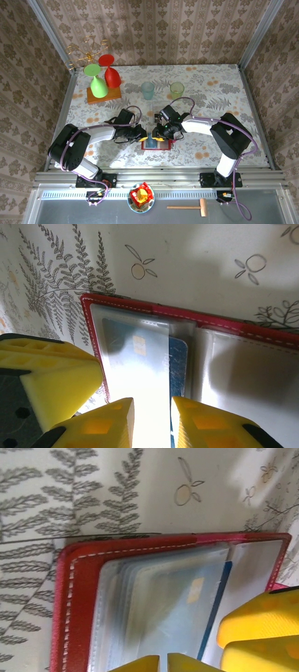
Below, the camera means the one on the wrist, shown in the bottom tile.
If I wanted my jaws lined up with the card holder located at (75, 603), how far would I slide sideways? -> 2.6 centimeters left
